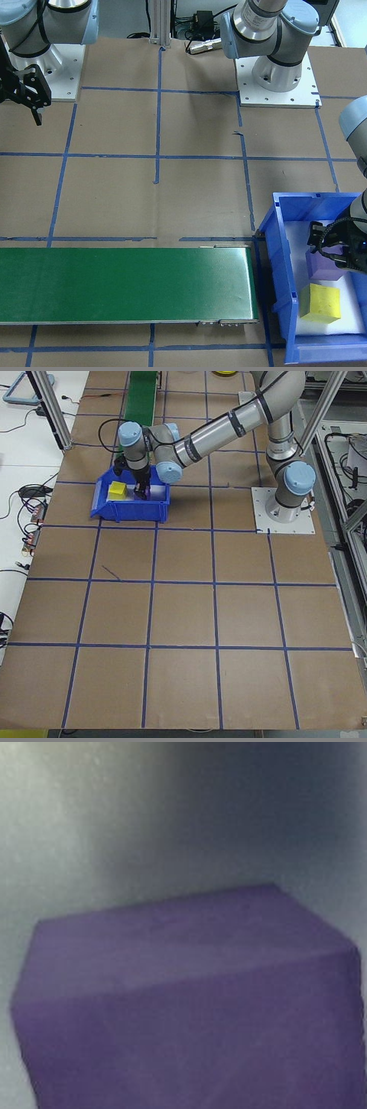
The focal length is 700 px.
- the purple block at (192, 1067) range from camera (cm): 12.4
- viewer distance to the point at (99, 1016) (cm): 12.1
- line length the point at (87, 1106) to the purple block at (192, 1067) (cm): 2.0
